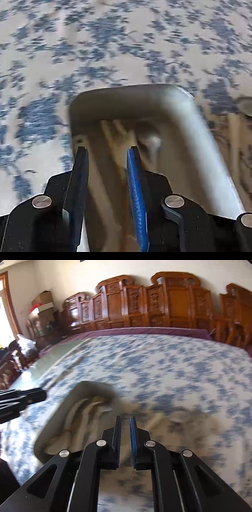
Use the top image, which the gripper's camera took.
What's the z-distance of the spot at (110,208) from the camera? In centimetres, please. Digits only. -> 20.1
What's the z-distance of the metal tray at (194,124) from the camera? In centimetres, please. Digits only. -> 24.0
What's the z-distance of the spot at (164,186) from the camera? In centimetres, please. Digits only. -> 9.8
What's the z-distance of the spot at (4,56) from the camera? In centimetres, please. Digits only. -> 31.8
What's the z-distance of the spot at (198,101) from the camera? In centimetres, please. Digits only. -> 31.6
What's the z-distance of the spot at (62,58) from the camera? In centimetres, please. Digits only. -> 33.0
